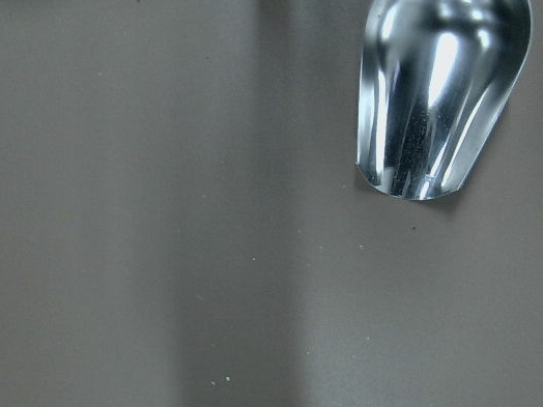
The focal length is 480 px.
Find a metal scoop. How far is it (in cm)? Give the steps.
Location: (445, 51)
Opposite edges: (361, 88), (508, 96)
Size in the image = sqrt((508 - 361)^2 + (96 - 88)^2) = 147 px
Actual size ≈ 8.9 cm
Depth = focal length * actual size / size in the image = 480 * 8.9 / 147 = 29.1 cm
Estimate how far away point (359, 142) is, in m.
0.312
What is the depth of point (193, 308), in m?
0.341
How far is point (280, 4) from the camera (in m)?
0.332
